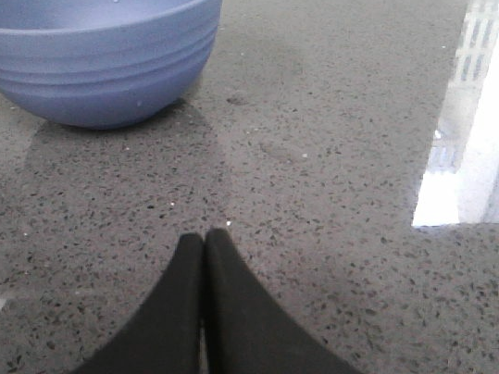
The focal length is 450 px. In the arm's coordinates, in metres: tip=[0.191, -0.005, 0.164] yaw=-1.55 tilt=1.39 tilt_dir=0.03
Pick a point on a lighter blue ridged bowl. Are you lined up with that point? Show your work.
Lighter blue ridged bowl: at (86, 42)
Where the gripper would land if lowered vertically: (221, 369)
Error right in the picture ≈ -0.048 m
Error up in the picture ≈ 0.105 m
Picture right, in the arm's axes = (cos(yaw), sin(yaw)) = (cos(-1.55), sin(-1.55)) = (0.021, -1.000)
Picture up, in the arm's axes = (-sin(yaw), cos(yaw)) = (1.000, 0.021)
Move = error right × picture right + error up × picture up = -0.048 × (0.021, -1.000) + 0.105 × (1.000, 0.021) = (0.104, 0.050) m
Goal = tip + move = (0.191, -0.005) + (0.104, 0.050) = (0.295, 0.045) m
Distance to move = √(0.104² + 0.050²) = 0.115 m
Lined up (within 0.02 m)? 0.115 ≥ 0.02, so no
